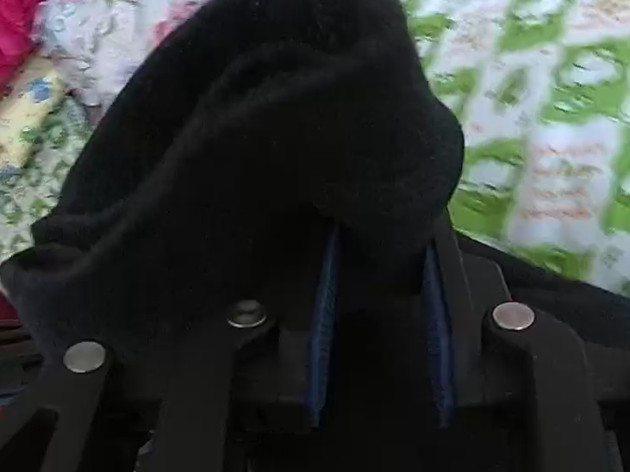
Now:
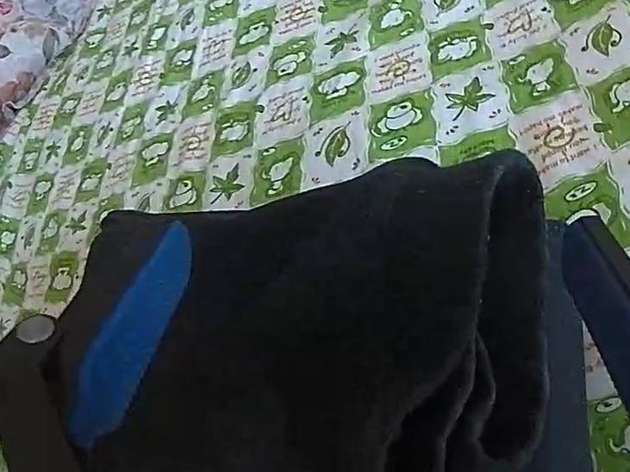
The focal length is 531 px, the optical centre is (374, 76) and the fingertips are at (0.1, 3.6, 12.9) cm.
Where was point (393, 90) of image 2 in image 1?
[596, 30]
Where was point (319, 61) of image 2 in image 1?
out of view
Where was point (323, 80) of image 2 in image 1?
[524, 2]
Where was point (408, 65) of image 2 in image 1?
[623, 0]
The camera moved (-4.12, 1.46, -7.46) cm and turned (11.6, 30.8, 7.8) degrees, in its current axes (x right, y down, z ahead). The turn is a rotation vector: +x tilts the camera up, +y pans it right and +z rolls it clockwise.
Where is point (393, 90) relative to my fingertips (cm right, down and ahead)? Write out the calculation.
In image 1: (596, 30)
Lens distortion: too large to triangulate
Estimated depth: about 32.1 cm
Right of the camera = (x - centre x) * depth / focal length = (393 - 374) * 32.1 / 531 = 1.1 cm
Down from the camera = (y - centre y) * depth / focal length = (90 - 76) * 32.1 / 531 = 0.8 cm
From the fingertips = (right, down, depth) - fingertips = (1.1, 0.8, 32.1) - (0.1, 3.6, 12.9) = (1.0, -2.8, 19.2) cm
Between the fingers? no
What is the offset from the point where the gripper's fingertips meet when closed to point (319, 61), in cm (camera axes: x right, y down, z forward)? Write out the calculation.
In image 1: out of view, so can't triangulate
Estimated depth: about 37.0 cm
Right of the camera = (x - centre x) * depth / focal length = (319 - 374) * 37.0 / 531 = -3.8 cm
Down from the camera = (y - centre y) * depth / focal length = (61 - 76) * 37.0 / 531 = -1.0 cm
From the fingertips = (right, down, depth) - fingertips = (-3.8, -1.0, 37.0) - (0.1, 3.6, 12.9) = (-3.9, -4.6, 24.1) cm
Between the fingers? no
